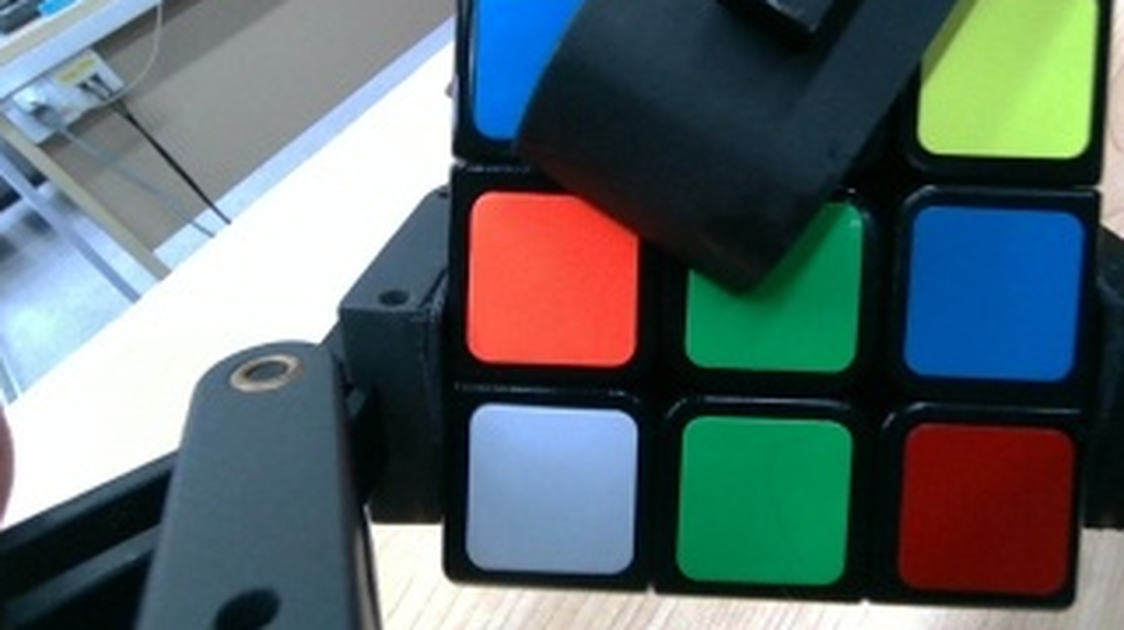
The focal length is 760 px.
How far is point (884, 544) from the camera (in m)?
0.074
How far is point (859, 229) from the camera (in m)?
0.071
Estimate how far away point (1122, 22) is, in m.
0.282
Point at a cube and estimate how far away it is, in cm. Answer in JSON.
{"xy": [772, 491], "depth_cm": 7.4}
